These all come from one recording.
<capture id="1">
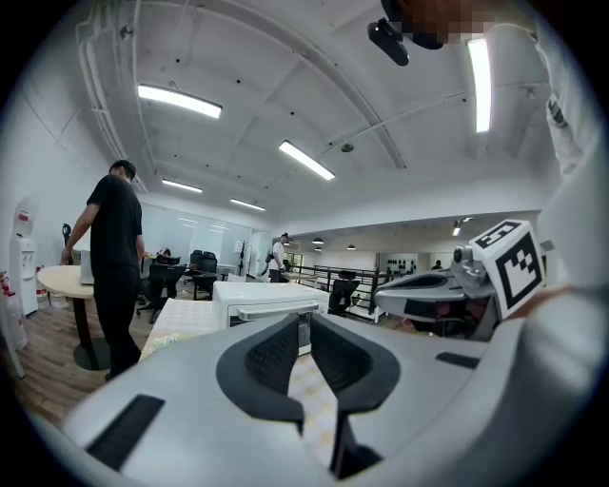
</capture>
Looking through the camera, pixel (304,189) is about 4.7 m away.
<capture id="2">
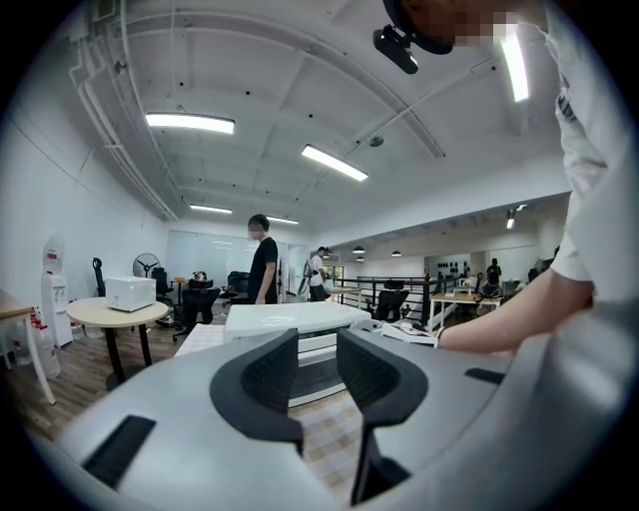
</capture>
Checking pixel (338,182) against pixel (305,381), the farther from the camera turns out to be pixel (338,182).
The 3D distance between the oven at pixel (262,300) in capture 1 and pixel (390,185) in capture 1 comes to 3.6 m.
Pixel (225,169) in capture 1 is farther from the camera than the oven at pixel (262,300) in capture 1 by 3.5 m.
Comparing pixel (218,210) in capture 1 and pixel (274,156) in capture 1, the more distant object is pixel (218,210) in capture 1.
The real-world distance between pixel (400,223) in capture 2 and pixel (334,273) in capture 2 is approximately 3.3 m.
